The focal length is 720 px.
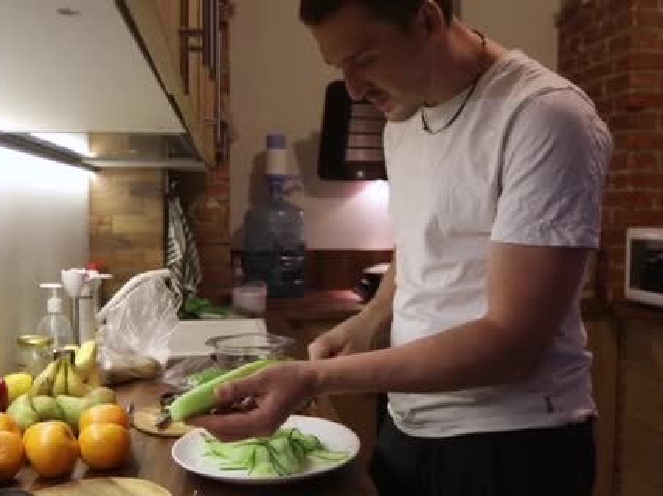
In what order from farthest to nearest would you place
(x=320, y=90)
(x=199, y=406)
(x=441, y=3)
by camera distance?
(x=320, y=90) → (x=441, y=3) → (x=199, y=406)

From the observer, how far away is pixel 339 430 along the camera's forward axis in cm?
103

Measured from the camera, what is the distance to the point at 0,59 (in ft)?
2.46

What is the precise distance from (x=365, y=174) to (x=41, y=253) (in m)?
1.60

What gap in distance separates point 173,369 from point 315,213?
1.64 metres

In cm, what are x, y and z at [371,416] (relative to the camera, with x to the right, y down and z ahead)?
(14, 59, 254)

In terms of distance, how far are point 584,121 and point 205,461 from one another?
63 cm

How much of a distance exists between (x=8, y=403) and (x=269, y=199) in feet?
6.46

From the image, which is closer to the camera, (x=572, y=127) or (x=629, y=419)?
(x=572, y=127)

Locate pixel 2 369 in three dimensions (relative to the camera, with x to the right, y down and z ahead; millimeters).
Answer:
(-622, 230, 1361)

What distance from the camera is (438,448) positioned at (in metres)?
1.02

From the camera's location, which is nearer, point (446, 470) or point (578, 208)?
point (578, 208)

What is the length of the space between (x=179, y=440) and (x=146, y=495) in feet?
0.50

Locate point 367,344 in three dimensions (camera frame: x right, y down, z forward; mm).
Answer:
(61, 164, 1223)

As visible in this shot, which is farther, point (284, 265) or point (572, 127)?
point (284, 265)

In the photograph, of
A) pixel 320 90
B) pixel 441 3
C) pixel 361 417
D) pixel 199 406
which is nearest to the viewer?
pixel 199 406

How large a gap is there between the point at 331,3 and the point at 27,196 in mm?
930

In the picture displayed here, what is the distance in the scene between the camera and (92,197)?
2242mm

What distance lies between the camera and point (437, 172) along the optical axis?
101cm

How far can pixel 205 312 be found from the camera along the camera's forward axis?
2282 mm

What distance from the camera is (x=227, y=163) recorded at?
8.83ft

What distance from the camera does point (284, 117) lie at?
3.03 meters

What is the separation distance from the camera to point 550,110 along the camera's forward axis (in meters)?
0.87
